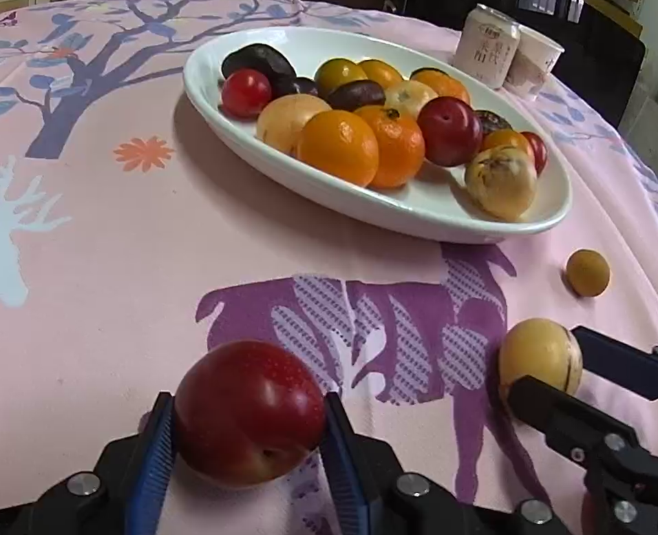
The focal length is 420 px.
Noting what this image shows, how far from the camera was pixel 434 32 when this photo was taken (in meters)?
0.564

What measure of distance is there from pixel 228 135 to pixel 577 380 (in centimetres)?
17.9

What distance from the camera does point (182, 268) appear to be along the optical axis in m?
0.165

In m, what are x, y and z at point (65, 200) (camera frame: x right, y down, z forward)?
(-0.125, -0.035, 0.174)

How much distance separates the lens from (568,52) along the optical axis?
145.7cm

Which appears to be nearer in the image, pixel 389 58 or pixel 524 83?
pixel 389 58

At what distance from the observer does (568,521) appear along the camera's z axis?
0.131 m

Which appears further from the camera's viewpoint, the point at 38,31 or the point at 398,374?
the point at 38,31

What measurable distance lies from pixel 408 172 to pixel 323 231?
53 millimetres

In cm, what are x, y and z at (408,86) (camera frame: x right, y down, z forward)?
(5.3, -11.3, 24.6)

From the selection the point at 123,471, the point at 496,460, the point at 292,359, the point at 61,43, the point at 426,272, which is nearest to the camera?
the point at 123,471

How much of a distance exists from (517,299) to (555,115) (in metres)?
0.372

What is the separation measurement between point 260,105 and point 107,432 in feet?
0.617

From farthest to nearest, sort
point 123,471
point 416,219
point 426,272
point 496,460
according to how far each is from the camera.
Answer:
point 426,272 → point 416,219 → point 496,460 → point 123,471

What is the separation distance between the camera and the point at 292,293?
0.171 metres

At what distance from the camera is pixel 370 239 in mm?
203

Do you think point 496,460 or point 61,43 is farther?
point 61,43

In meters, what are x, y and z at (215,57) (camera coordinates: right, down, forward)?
(-0.069, -0.140, 0.248)

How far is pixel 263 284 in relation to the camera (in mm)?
171

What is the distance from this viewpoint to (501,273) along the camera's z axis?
8.35 inches

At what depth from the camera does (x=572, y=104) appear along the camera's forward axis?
49.2cm

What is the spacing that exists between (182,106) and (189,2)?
0.291 metres

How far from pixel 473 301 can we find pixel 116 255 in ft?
0.533
